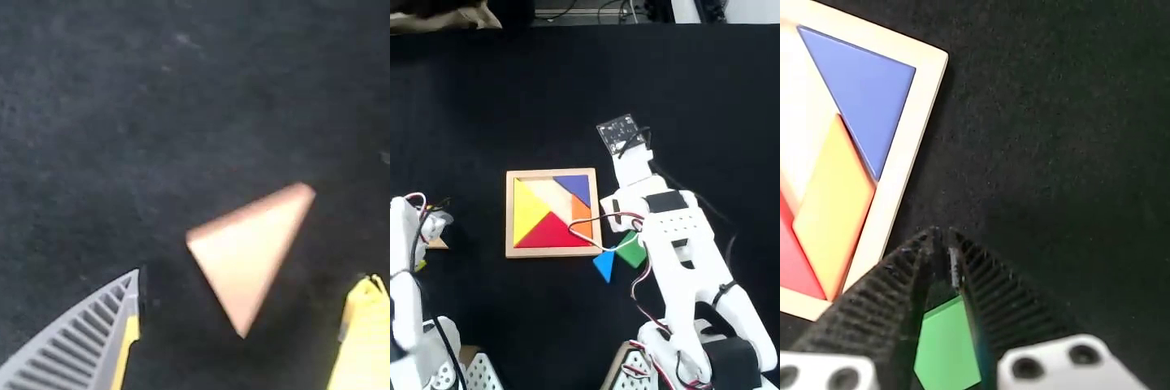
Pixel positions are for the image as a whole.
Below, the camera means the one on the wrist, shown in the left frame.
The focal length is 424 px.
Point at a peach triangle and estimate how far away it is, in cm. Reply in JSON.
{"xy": [250, 250], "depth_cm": 12.1}
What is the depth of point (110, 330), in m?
0.101
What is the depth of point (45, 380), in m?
0.085
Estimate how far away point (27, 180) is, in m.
0.116
